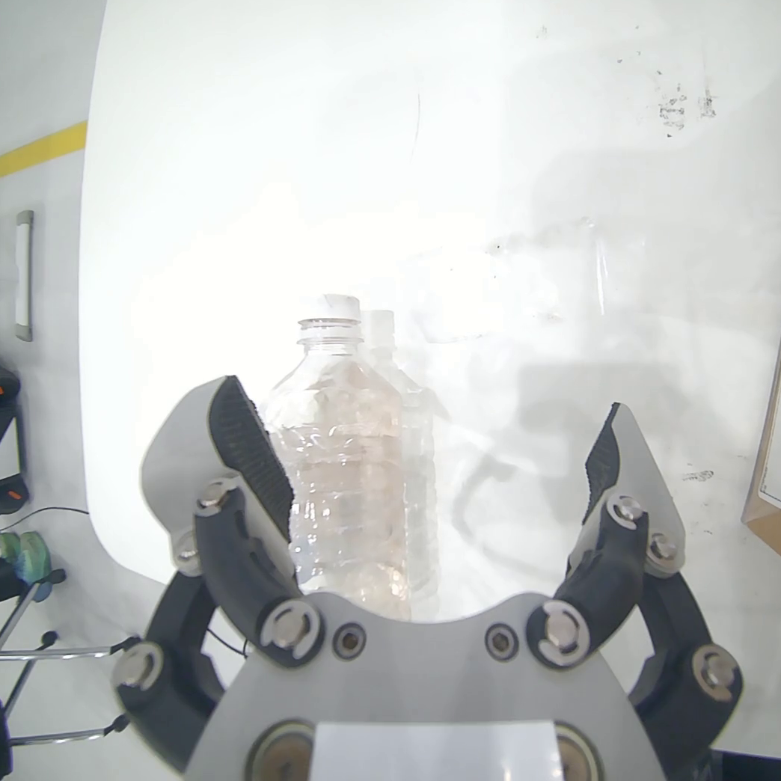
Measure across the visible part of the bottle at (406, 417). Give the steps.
Physical span ≈ 16.3 cm
Endpoints: (387, 311), (437, 590)
Apparent span = √((437 − 387)² + (590 − 311)²) = 283 px
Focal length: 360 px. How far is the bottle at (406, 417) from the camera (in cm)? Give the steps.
Depth = focal length × physical span ÷ apparent span = 360 × 16.3 ÷ 283 = 20.7 cm
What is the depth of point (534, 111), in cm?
16.6
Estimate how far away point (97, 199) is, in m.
0.25
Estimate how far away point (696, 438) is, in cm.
16.1
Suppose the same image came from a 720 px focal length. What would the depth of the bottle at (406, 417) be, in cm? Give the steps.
Depth = focal length × physical span ÷ apparent span = 720 × 16.3 ÷ 283 = 41.5 cm
